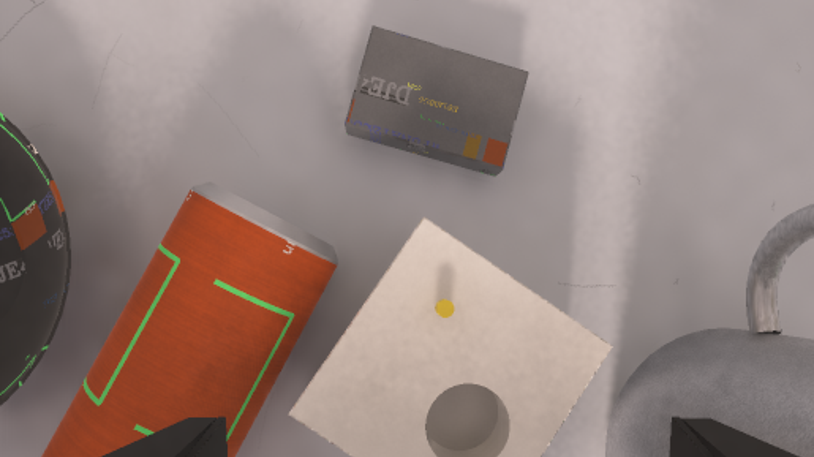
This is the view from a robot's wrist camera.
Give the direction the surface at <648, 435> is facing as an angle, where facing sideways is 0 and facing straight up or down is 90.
0 degrees
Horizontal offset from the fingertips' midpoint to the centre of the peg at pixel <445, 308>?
23 mm
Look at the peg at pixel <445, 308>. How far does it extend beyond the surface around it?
7 mm
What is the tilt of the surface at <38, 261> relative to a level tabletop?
42 degrees
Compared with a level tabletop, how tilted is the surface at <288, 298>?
48 degrees
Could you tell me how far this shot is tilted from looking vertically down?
5 degrees
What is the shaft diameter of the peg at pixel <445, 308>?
5 mm
